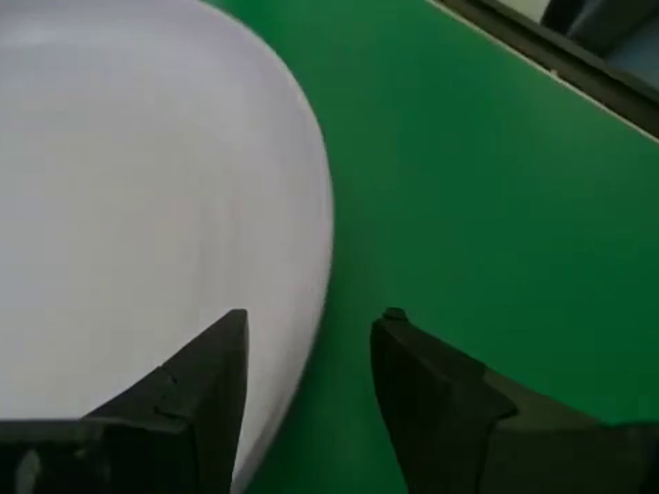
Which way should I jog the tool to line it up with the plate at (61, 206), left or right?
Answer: left
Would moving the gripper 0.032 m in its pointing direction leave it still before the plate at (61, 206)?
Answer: Yes.
